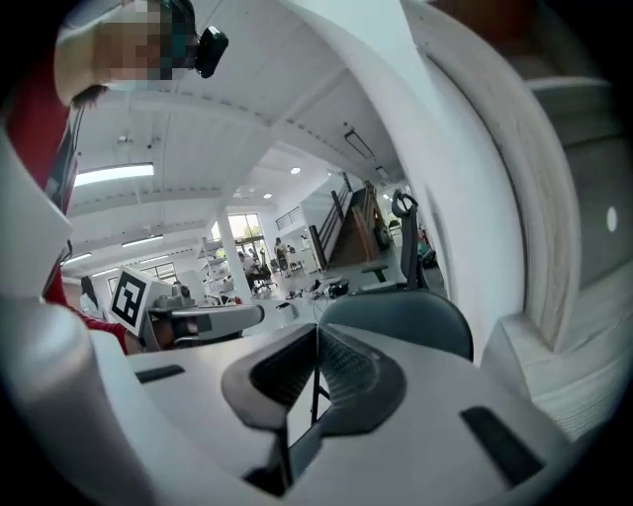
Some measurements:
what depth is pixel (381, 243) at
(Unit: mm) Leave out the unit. 4224
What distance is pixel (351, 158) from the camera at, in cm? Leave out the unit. 341.0
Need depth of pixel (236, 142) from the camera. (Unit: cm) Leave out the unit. 184.7
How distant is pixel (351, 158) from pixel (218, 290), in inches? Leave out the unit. 181.2
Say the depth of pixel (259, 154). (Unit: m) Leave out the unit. 2.014
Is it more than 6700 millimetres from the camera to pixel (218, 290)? no
